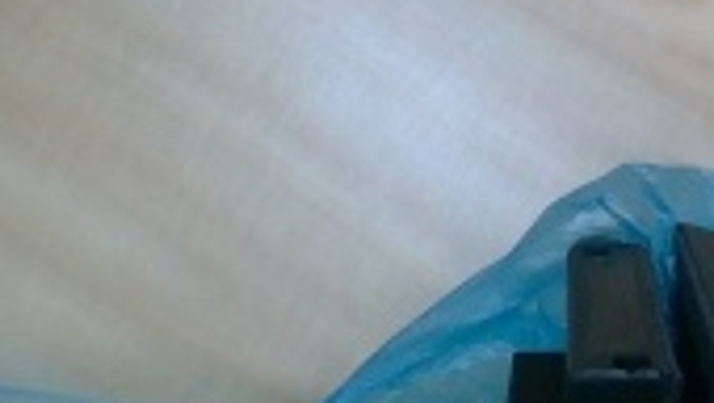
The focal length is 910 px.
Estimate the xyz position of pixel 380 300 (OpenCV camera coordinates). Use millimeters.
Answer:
(4, 15, 137)

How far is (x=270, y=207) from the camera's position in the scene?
145mm

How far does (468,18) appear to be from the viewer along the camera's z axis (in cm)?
15.5

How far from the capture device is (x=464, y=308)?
0.393 feet

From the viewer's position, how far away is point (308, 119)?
0.150 m

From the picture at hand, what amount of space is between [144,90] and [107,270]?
0.030 m

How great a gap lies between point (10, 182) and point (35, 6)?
0.031 metres

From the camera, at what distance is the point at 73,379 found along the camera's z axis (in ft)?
0.452

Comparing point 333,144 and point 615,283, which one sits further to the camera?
point 333,144

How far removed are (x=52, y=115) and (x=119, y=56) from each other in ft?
0.045

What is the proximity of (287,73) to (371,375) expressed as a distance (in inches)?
2.25

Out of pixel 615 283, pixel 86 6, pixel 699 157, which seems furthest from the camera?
pixel 86 6

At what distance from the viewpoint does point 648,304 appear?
8.8 centimetres

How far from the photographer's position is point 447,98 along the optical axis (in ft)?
0.489

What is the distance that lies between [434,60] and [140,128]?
0.154ft

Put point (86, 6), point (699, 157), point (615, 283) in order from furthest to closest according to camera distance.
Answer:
1. point (86, 6)
2. point (699, 157)
3. point (615, 283)

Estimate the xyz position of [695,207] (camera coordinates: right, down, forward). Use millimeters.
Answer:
(50, 1, 130)

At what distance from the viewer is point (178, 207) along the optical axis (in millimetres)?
147

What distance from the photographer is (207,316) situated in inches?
5.47

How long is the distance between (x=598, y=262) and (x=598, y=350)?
0.070 ft

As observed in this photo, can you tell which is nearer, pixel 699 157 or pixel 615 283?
pixel 615 283

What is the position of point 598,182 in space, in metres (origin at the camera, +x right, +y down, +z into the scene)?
(0.038, -0.003, 0.140)
